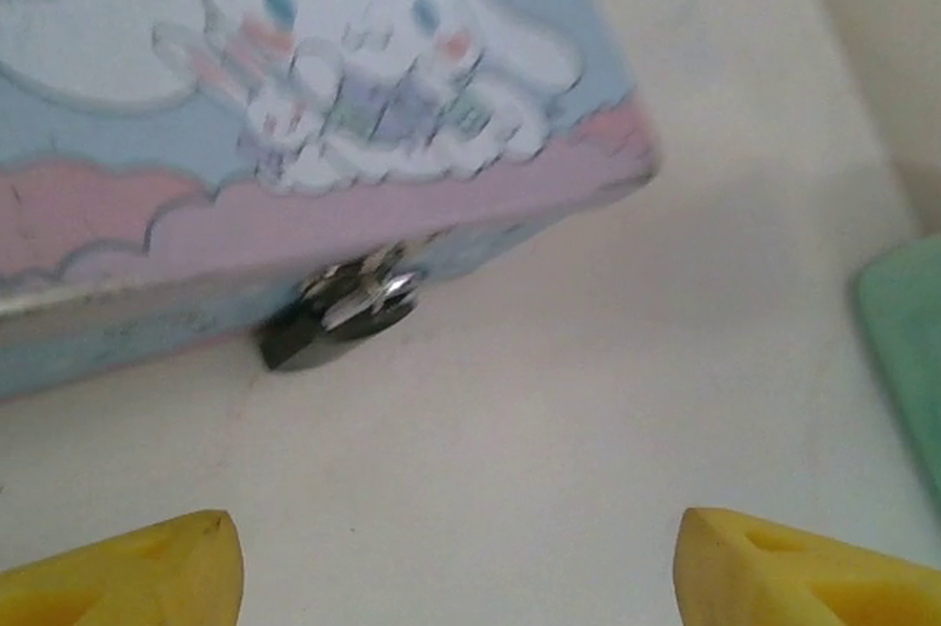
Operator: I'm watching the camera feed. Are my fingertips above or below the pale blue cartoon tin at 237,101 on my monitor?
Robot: below
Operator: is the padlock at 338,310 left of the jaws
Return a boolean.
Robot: true
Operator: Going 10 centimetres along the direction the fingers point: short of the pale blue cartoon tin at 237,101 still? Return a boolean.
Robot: false
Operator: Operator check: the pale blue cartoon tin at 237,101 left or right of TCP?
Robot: left
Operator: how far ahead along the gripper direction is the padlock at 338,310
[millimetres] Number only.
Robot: 66
